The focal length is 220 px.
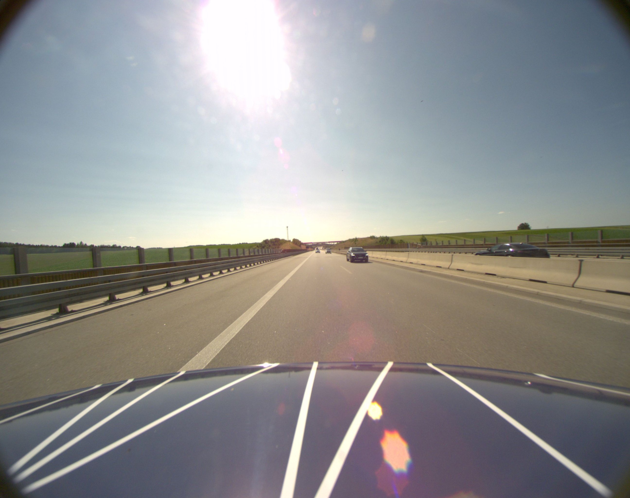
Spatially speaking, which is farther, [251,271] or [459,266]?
[251,271]

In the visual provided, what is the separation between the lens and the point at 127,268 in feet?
29.0

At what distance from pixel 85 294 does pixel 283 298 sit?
211 inches

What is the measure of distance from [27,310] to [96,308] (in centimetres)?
180

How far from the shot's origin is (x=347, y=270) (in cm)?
1685

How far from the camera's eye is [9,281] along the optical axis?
5.62 meters

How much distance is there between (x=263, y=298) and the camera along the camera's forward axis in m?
7.60

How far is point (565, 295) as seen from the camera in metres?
6.54

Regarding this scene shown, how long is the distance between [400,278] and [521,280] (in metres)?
4.89

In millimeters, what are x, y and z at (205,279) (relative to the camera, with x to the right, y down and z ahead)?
(-6365, 1618, 12684)

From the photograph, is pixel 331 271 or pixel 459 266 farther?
pixel 331 271

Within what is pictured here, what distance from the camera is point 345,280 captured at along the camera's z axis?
11.6m

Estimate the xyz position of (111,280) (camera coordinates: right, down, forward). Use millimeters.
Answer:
(-6515, 909, 7047)

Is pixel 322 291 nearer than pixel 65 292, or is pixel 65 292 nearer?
pixel 65 292

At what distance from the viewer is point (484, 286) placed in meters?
8.57

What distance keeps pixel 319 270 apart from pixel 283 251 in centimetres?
3240

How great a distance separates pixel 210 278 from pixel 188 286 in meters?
2.90

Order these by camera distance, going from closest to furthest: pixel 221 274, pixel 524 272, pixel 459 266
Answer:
pixel 524 272 → pixel 459 266 → pixel 221 274

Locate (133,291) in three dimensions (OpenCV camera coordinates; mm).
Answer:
(-6187, 1360, 7482)

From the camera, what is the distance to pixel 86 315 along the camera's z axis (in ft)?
19.7

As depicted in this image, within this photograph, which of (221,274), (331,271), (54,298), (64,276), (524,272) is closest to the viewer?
(54,298)

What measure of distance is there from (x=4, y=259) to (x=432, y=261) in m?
18.0

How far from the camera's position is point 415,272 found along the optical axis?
47.1 ft
